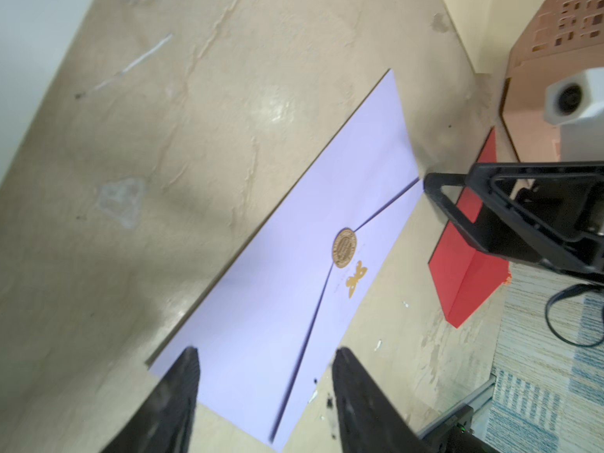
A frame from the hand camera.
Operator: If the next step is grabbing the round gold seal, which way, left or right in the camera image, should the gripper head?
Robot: Right.
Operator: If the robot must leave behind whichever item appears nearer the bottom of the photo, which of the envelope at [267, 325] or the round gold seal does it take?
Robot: The round gold seal.
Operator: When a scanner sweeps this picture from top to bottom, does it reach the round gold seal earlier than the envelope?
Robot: Yes.
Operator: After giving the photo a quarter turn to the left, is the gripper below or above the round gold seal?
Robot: Below.
